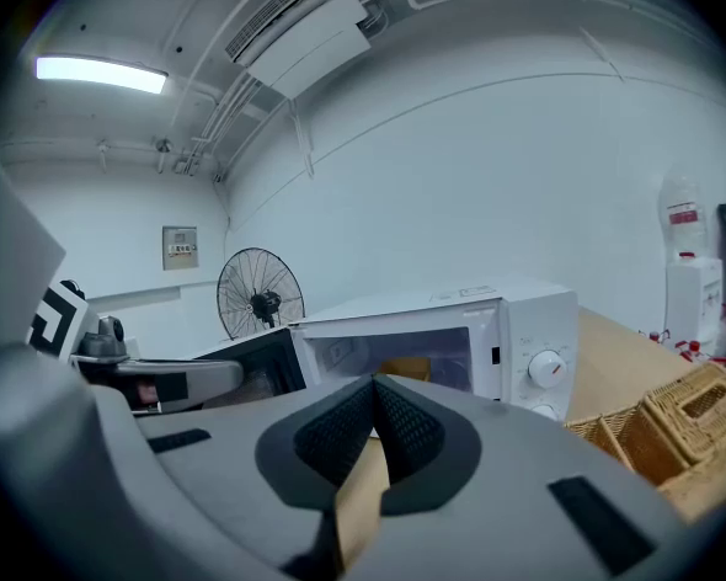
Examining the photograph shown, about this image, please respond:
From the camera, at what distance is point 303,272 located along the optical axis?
1.610 metres

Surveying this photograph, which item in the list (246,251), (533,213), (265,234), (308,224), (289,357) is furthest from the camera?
(265,234)

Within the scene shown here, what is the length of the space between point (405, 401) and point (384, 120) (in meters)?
1.600

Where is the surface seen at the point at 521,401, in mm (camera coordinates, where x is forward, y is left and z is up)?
(160, -188, -136)

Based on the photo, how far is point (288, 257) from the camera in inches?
66.74

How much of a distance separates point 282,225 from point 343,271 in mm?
869

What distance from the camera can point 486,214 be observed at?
839 mm

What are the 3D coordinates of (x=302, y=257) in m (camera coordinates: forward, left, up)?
(1.594, 0.539, 0.287)

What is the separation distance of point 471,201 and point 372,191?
2.114 ft

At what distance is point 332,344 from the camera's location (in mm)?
452

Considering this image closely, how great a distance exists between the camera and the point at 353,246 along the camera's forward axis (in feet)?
4.301

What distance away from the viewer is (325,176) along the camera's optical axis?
136.5 cm

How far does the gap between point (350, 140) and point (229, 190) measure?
225.3 cm

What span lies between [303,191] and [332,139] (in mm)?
511

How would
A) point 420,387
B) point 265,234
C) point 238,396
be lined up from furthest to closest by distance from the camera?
point 265,234, point 238,396, point 420,387

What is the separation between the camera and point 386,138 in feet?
3.454

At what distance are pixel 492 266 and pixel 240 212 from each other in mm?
2831

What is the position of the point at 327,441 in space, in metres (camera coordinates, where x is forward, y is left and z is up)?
(0.069, 0.016, -0.066)

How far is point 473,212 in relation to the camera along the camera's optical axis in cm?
87.4

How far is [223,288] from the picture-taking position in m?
1.248

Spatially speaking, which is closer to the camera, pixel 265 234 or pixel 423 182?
pixel 423 182

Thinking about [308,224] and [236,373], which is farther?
[308,224]

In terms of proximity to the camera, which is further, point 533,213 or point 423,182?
point 423,182
